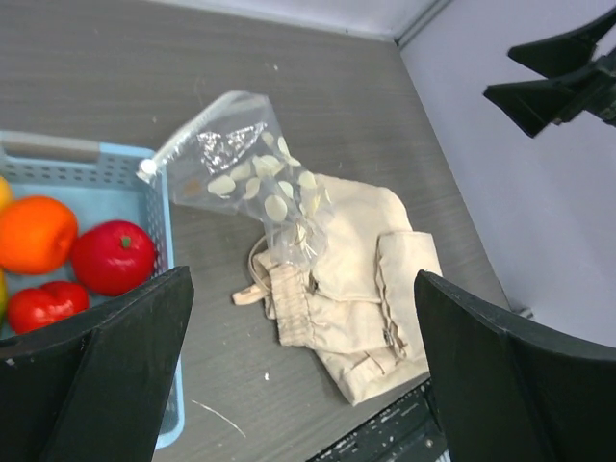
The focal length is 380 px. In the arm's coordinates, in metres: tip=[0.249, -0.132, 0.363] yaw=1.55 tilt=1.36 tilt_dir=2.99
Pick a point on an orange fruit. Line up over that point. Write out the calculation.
Orange fruit: pixel (39, 228)
Spot straight below the gripper: (148, 361)
Offset right in the image ≈ -0.127 m
Offset up in the image ≈ 0.101 m
Image right, in the arm's axes = (cos(yaw), sin(yaw)) = (cos(1.55), sin(1.55)) = (0.021, 1.000)
Image up, in the arm's axes = (-sin(yaw), cos(yaw)) = (-1.000, 0.021)
Move = offset right × image right + offset up × image up = -0.127 × (0.021, 1.000) + 0.101 × (-1.000, 0.021) = (-0.104, -0.125) m
Goal = tip + move = (0.249, -0.132) + (-0.104, -0.125) = (0.145, -0.257) m
Distance to move = √((-0.104)² + (-0.125)²) = 0.163 m
Lined up before the move (within 0.02 m)? 0.163 ≥ 0.02, so no
